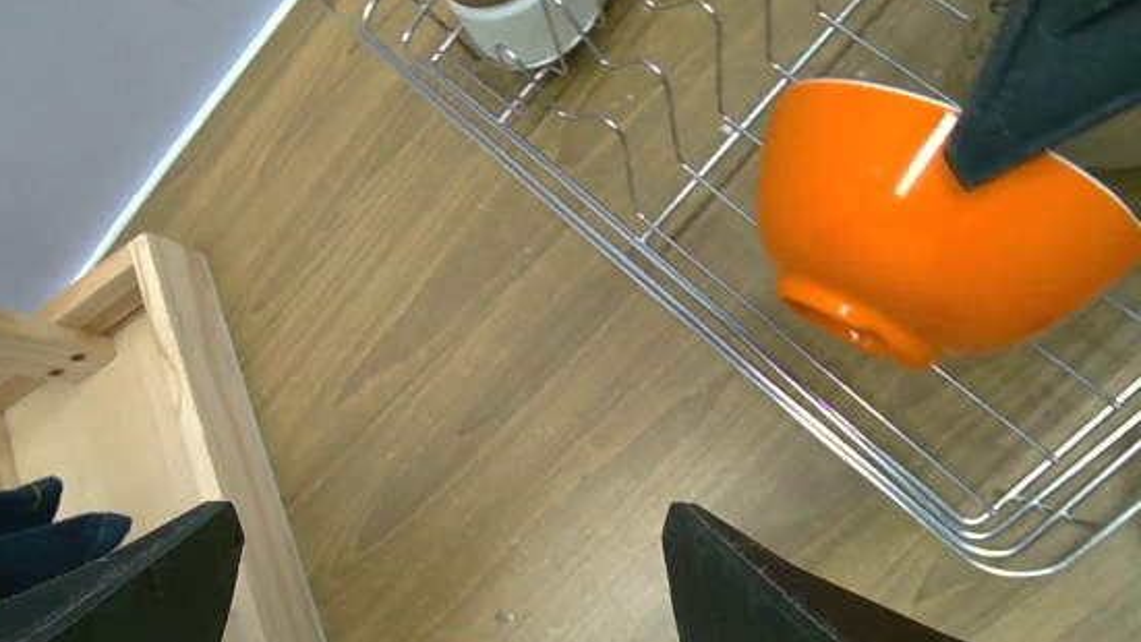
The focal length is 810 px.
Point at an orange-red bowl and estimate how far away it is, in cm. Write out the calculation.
Pixel: (918, 266)
Endpoints: (763, 161), (1077, 307)
Size in pixels = sqrt((1077 - 763)^2 + (307 - 161)^2) = 346 px
True size ≈ 9.7 cm
Distance from the camera = focal length * true size / size in pixels = 810 * 9.7 / 346 = 22.7 cm
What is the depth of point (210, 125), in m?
0.57
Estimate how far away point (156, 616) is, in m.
0.11
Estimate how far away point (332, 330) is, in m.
0.50
